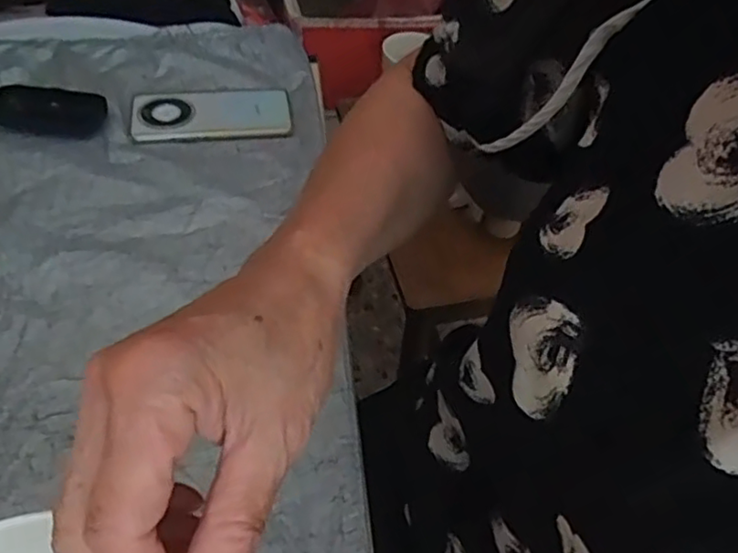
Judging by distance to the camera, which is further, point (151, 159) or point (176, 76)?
point (176, 76)

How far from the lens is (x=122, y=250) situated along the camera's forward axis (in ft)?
1.80

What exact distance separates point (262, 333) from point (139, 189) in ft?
1.43

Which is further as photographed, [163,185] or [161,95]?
[161,95]

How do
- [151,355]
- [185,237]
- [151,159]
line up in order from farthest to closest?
[151,159] → [185,237] → [151,355]

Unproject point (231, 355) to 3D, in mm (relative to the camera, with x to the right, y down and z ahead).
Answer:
(-44, 25, 209)

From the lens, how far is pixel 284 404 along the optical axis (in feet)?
0.72

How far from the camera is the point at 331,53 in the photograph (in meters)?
1.22

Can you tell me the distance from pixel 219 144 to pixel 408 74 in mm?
312

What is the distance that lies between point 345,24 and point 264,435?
1.18 m

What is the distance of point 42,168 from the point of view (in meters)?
0.61

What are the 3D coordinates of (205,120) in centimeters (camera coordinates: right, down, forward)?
(-16.8, -16.1, 67.1)

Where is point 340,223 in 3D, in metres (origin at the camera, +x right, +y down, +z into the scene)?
(-0.012, -0.023, 0.279)

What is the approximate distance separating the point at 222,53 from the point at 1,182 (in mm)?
295

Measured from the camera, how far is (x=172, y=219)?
22.88 inches

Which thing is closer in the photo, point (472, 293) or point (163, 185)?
point (163, 185)

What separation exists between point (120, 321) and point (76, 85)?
0.30m

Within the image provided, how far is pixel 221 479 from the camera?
0.21 metres

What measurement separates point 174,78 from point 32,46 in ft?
0.56

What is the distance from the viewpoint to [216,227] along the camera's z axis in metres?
0.58

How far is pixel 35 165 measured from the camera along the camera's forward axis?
609mm

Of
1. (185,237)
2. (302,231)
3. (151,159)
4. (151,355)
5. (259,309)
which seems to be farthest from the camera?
(151,159)

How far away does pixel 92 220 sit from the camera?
1.879 feet
